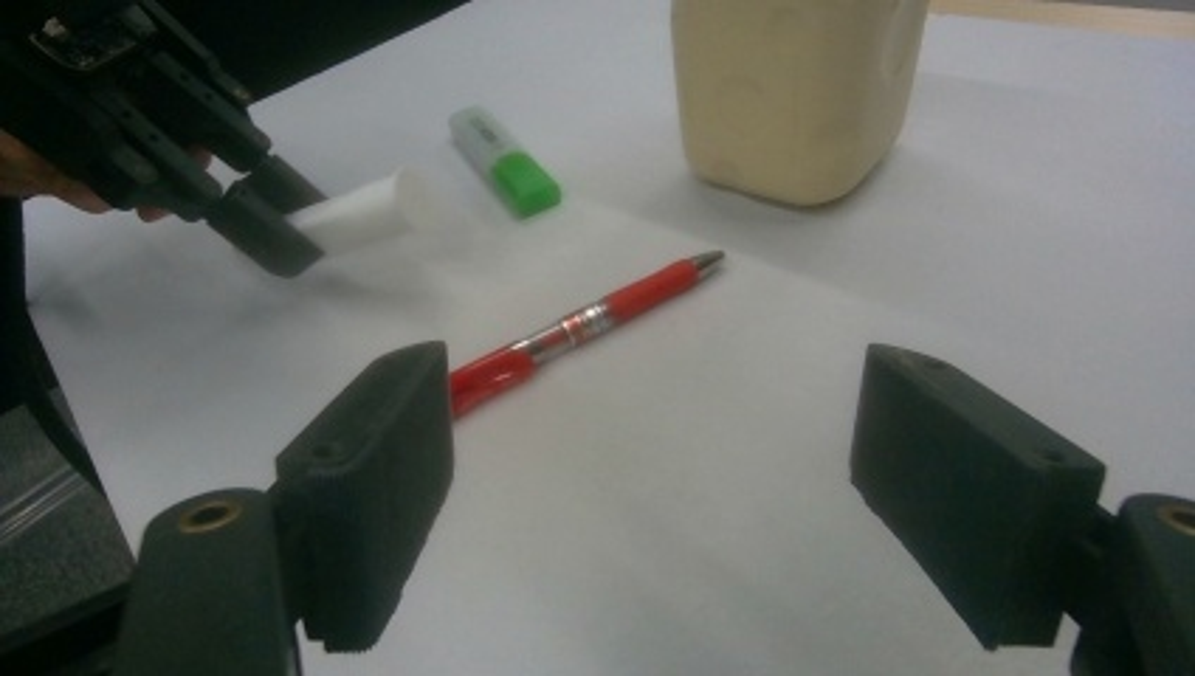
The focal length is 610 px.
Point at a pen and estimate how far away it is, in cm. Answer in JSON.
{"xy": [486, 376], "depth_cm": 21.9}
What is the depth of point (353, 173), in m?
0.367
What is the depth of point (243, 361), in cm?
26.0
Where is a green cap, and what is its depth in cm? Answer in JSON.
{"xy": [528, 190], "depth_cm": 29.8}
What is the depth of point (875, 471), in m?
0.094
